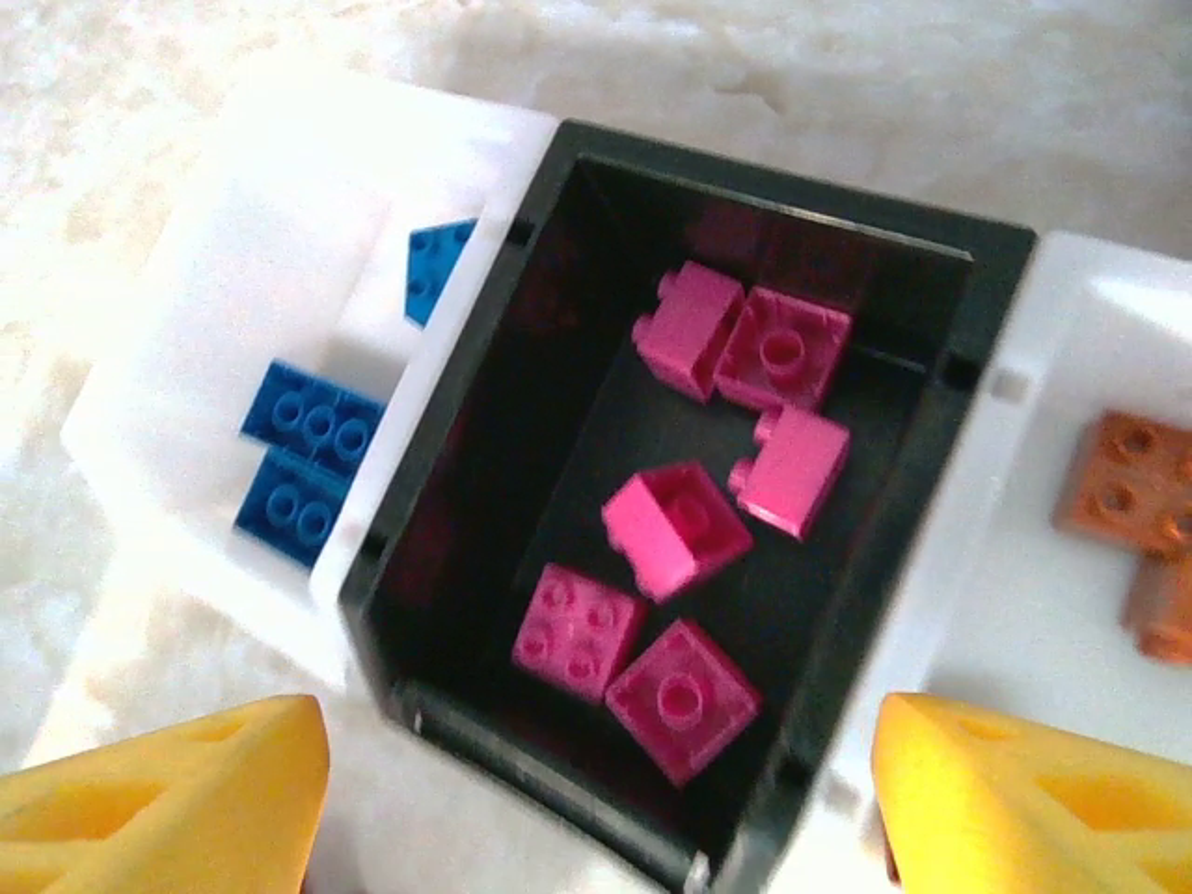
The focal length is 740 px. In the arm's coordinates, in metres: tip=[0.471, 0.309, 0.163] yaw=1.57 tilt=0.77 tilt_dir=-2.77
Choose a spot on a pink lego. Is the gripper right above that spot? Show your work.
Pink lego: pixel (680, 699)
Going straight down, the gripper lands at: (743, 683)
Offset right in the image ≈ -0.019 m
Offset up in the image ≈ -0.005 m
Image right, in the arm's axes = (cos(yaw), sin(yaw)) = (cos(1.57), sin(1.57)) = (0.001, 1.000)
Image up, in the arm's axes = (-sin(yaw), cos(yaw)) = (-1.000, 0.001)
Move = offset right × image right + offset up × image up = -0.019 × (0.001, 1.000) + (-0.005) × (-1.000, 0.001) = (0.005, -0.019) m
Goal = tip + move = (0.471, 0.309) + (0.005, -0.019) = (0.476, 0.290) m
Length of the move = √(0.005² + (-0.019)²) = 0.01965 m
Lined up (within 0.02 m)? 0.01965 < 0.02, so yes
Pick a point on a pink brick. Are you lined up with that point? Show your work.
Pink brick: pixel (582, 624)
Going straight down, the gripper lands at: (743, 683)
Offset right in the image ≈ -0.048 m
Offset up in the image ≈ 0.017 m
Image right, in the arm's axes = (cos(yaw), sin(yaw)) = (cos(1.57), sin(1.57)) = (0.001, 1.000)
Image up, in the arm's axes = (-sin(yaw), cos(yaw)) = (-1.000, 0.001)
Move = offset right × image right + offset up × image up = -0.048 × (0.001, 1.000) + 0.017 × (-1.000, 0.001) = (-0.017, -0.048) m
Goal = tip + move = (0.471, 0.309) + (-0.017, -0.048) = (0.454, 0.261) m
Length of the move = √((-0.017)² + (-0.048)²) = 0.051 m
Lined up (within 0.02 m)? 0.051 ≥ 0.02, so no
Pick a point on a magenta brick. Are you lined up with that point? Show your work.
Magenta brick: pixel (680, 339)
Going straight down, the gripper lands at: (743, 683)
Offset right in the image ≈ -0.011 m
Offset up in the image ≈ 0.099 m
Image right, in the arm's axes = (cos(yaw), sin(yaw)) = (cos(1.57), sin(1.57)) = (0.001, 1.000)
Image up, in the arm's axes = (-sin(yaw), cos(yaw)) = (-1.000, 0.001)
Move = offset right × image right + offset up × image up = -0.011 × (0.001, 1.000) + 0.099 × (-1.000, 0.001) = (-0.099, -0.011) m
Goal = tip + move = (0.471, 0.309) + (-0.099, -0.011) = (0.372, 0.298) m
Length of the move = √((-0.099)² + (-0.011)²) = 0.100 m
Lined up (within 0.02 m)? 0.100 ≥ 0.02, so no
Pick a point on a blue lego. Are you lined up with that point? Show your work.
Blue lego: pixel (436, 246)
Going straight down, the gripper lands at: (743, 683)
Offset right in the image ≈ -0.090 m
Offset up in the image ≈ 0.140 m
Image right, in the arm's axes = (cos(yaw), sin(yaw)) = (cos(1.57), sin(1.57)) = (0.001, 1.000)
Image up, in the arm's axes = (-sin(yaw), cos(yaw)) = (-1.000, 0.001)
Move = offset right × image right + offset up × image up = -0.090 × (0.001, 1.000) + 0.140 × (-1.000, 0.001) = (-0.140, -0.090) m
Goal = tip + move = (0.471, 0.309) + (-0.140, -0.090) = (0.331, 0.219) m
Length of the move = √((-0.140)² + (-0.090)²) = 0.166 m
Lined up (within 0.02 m)? 0.166 ≥ 0.02, so no
